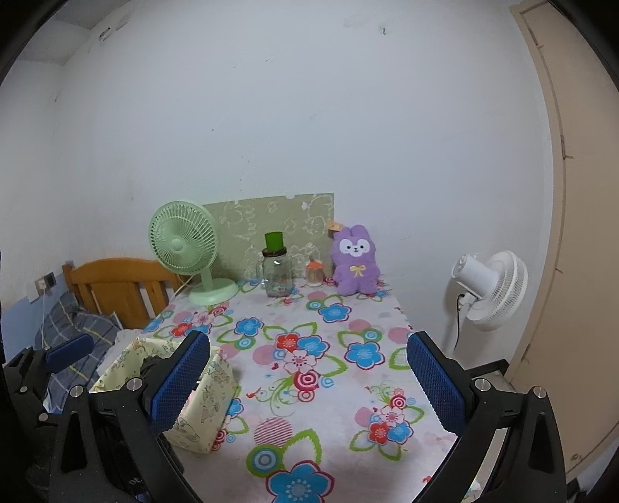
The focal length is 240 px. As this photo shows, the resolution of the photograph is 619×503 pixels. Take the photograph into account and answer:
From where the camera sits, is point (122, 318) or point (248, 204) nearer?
point (248, 204)

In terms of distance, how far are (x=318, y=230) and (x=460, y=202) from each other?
0.54 m

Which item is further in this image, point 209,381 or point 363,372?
point 363,372

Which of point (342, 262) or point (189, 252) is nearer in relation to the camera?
point (189, 252)

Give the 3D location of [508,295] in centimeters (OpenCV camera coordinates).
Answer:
(59.9, 8.9, 51.7)

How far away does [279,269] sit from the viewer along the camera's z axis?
27.09 inches

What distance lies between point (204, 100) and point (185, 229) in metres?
0.49

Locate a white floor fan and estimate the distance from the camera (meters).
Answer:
(489, 288), 0.612 meters

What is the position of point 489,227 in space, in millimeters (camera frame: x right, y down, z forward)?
(729, -150, 740)

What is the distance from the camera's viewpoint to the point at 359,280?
0.67 m

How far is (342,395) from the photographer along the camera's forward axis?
1.170ft

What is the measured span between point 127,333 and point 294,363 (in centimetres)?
68.4

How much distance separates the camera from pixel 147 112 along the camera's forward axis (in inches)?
24.71

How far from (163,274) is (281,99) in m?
0.78

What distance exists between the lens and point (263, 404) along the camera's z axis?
1.138ft

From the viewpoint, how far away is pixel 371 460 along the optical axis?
233 millimetres

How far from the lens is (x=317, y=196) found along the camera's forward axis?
0.75 m

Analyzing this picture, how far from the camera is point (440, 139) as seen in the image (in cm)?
64.9
